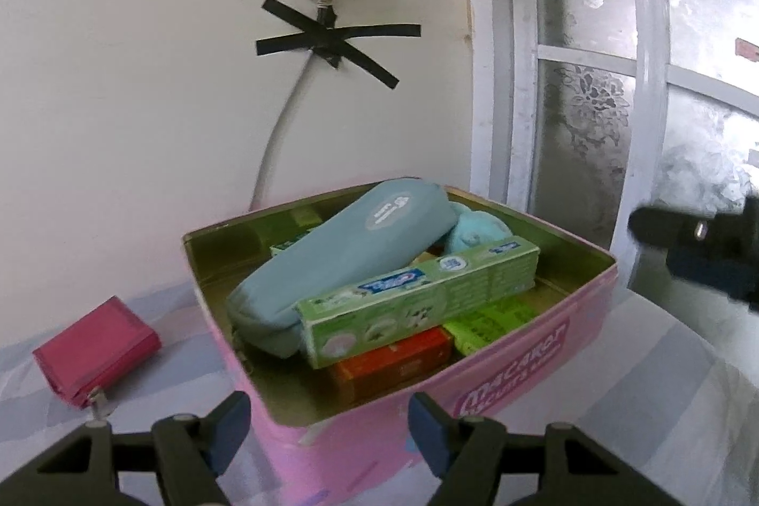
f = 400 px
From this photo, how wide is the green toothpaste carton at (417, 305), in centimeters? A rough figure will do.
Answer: About 5 centimeters across.
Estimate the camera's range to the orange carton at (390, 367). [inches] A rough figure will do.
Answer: Around 10 inches.
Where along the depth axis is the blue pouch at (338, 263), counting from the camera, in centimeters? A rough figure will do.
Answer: It's 31 centimeters away.
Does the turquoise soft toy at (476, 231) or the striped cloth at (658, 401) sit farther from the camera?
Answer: Farther: the turquoise soft toy
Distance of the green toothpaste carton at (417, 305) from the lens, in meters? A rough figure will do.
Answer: 0.27 meters.
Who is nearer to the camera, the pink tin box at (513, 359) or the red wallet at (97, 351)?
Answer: The pink tin box is closest.
